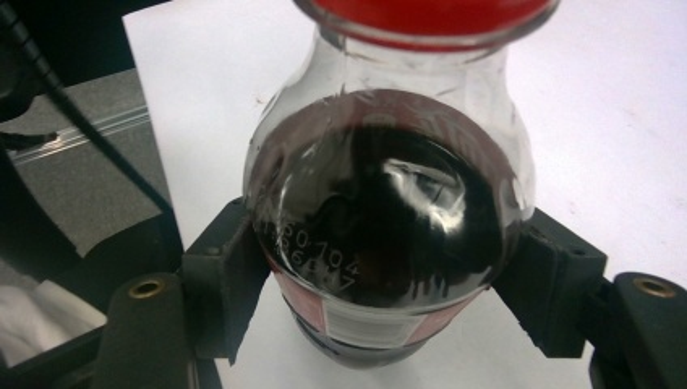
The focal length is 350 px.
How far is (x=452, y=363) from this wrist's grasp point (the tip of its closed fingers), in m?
0.10

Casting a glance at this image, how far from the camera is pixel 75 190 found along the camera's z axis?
3.019 feet

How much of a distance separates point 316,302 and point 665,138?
276mm

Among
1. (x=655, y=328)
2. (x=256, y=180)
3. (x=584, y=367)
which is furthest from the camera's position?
(x=584, y=367)

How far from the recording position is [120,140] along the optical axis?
1006 millimetres

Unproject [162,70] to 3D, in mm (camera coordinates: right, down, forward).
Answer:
(-157, -107, 304)

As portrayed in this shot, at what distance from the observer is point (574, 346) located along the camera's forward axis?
0.07 metres

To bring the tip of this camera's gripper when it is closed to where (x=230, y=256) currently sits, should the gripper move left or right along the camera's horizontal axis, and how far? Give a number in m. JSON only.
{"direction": "left", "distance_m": 0.031}

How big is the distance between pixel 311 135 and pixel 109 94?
132.5 cm

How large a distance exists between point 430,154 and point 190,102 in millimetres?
264

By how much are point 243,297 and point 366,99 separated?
1.98 inches

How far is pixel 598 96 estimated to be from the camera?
257mm

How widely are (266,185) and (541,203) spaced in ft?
0.63

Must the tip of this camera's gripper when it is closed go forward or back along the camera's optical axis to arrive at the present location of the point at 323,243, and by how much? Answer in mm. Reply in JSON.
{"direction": "back", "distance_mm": 45}

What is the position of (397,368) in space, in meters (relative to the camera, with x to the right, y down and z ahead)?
(0.026, 0.083, 0.167)

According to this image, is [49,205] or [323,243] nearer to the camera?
[323,243]

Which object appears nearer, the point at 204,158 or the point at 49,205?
the point at 204,158

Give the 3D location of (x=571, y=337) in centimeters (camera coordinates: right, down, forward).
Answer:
(4.8, 3.0, 7.3)

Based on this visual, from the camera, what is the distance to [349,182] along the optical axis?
0.215 ft

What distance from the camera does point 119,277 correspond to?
0.944 ft

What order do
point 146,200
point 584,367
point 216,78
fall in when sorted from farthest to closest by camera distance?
point 146,200
point 216,78
point 584,367

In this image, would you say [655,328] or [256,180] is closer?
[655,328]

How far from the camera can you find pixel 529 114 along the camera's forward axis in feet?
0.83

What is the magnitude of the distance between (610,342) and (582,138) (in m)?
0.22

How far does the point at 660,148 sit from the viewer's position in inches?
8.96

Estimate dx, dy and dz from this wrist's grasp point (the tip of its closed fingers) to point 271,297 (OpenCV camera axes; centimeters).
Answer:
(-4.7, 4.9, 7.8)

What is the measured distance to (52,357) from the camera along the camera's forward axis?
6.1 centimetres
